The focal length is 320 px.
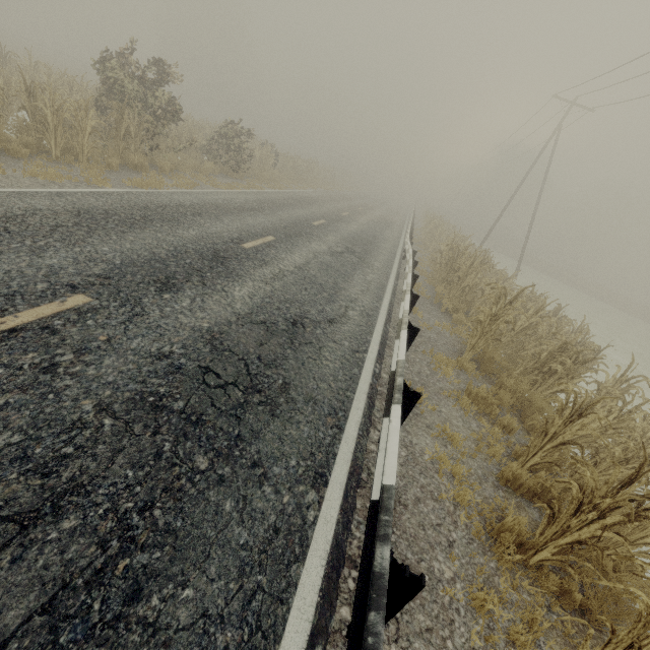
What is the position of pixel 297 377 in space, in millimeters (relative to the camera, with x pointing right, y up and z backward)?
(-373, -698, -4340)

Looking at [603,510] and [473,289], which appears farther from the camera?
[473,289]

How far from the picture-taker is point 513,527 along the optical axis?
3496 millimetres

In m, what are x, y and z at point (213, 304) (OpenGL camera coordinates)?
(-1.71, 0.32, -5.00)

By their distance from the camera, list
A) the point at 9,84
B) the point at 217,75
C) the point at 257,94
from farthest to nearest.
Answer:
the point at 257,94, the point at 217,75, the point at 9,84

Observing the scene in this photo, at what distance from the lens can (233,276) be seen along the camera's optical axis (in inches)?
239

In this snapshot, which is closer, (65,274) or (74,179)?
(65,274)

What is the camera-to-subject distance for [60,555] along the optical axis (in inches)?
77.5

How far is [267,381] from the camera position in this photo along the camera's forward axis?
4.03 m

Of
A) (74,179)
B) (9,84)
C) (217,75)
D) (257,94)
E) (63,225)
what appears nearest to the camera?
(63,225)

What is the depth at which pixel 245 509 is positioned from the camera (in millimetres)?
2645

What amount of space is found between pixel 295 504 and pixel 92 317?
3.06m

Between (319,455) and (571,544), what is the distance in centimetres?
257

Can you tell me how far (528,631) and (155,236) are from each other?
7.60 m

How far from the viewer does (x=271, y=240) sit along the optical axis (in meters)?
8.94

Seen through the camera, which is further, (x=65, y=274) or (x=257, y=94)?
(x=257, y=94)

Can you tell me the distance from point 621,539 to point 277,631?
118 inches

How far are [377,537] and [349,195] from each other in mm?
32051

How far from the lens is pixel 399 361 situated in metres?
4.16

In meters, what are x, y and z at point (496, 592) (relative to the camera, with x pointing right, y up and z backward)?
(1.61, -2.52, -3.07)

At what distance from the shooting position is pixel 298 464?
10.6ft
